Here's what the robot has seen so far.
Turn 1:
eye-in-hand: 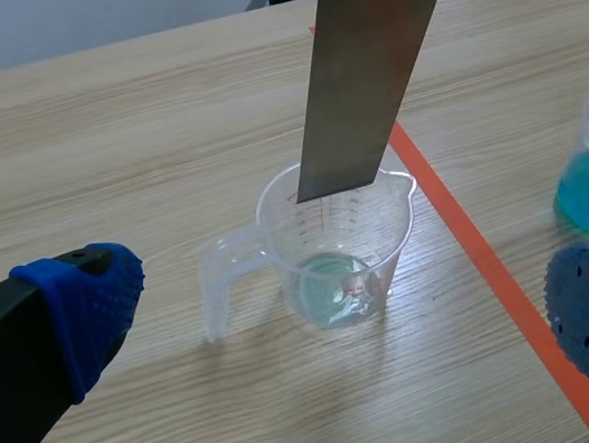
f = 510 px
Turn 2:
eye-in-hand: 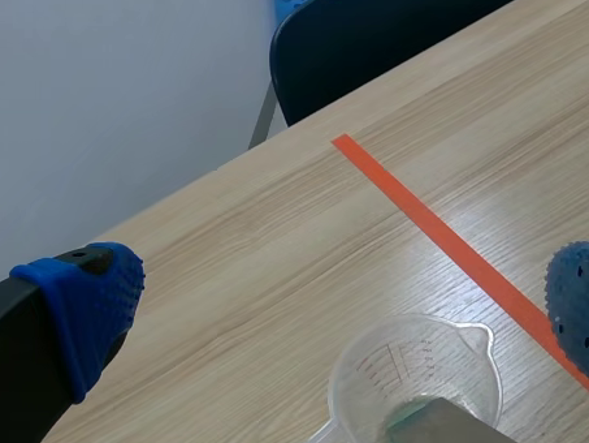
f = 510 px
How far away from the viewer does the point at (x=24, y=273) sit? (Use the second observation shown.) approximately 0.087 m
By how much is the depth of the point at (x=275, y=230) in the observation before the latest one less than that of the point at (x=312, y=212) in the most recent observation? 0.176 m
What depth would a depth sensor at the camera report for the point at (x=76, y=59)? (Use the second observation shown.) approximately 1.003 m
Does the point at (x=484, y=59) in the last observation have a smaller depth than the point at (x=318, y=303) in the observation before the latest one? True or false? false
